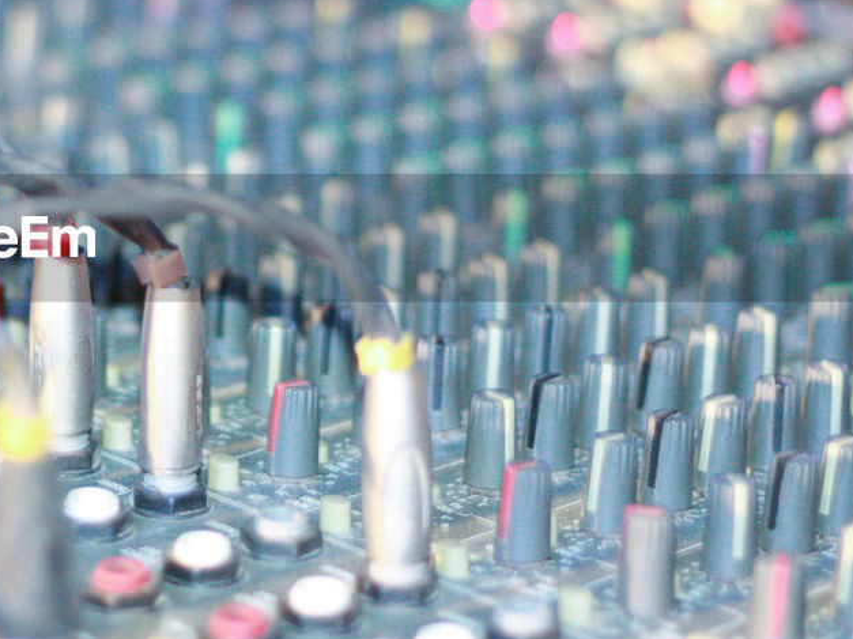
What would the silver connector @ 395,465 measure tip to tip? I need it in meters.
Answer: Approx. 0.043 meters.
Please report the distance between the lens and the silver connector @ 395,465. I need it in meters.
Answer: Approx. 0.560 meters.
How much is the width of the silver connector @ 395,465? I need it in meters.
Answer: Approx. 0.012 meters.
